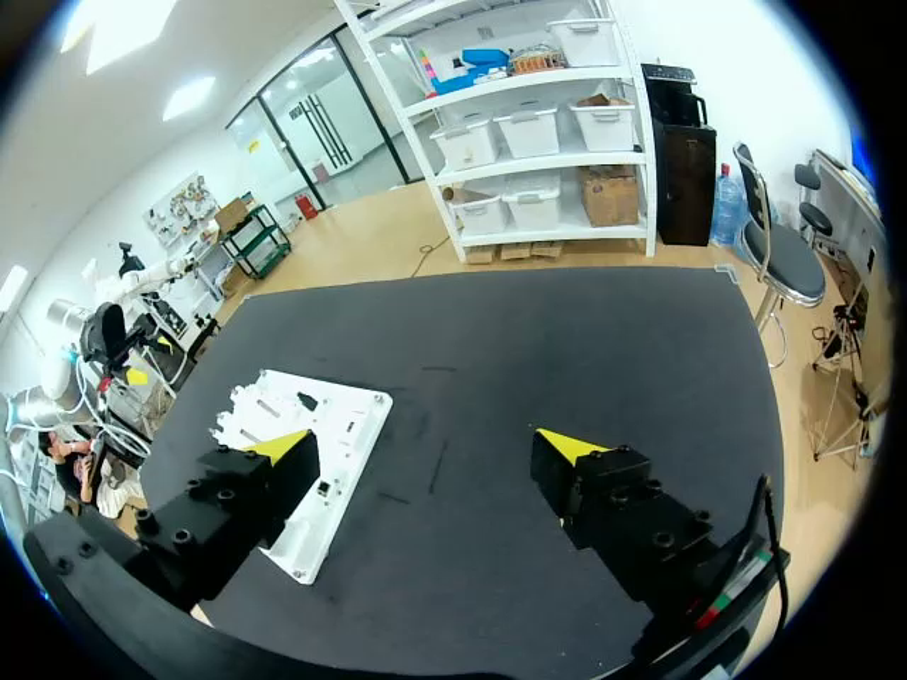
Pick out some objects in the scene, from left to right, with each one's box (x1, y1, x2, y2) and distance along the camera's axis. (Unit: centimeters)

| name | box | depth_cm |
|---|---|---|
| white plastic panel | [211, 370, 393, 585] | 34.9 |
| cardboard box | [214, 198, 248, 234] | 248.7 |
| cardboard box | [220, 265, 251, 299] | 294.1 |
| red fire extinguisher box | [295, 194, 319, 220] | 322.5 |
| white plastic bin | [429, 113, 497, 170] | 116.3 |
| white plastic bin | [451, 188, 509, 235] | 143.6 |
| cardboard box | [466, 245, 497, 265] | 161.5 |
| white plastic bin | [493, 99, 560, 159] | 102.8 |
| cardboard box | [500, 242, 531, 261] | 150.7 |
| white plastic bin | [503, 171, 561, 231] | 127.3 |
| cardboard box | [531, 241, 564, 258] | 143.9 |
| white plastic bin | [570, 103, 635, 152] | 85.7 |
| cardboard box | [580, 166, 639, 227] | 112.4 |

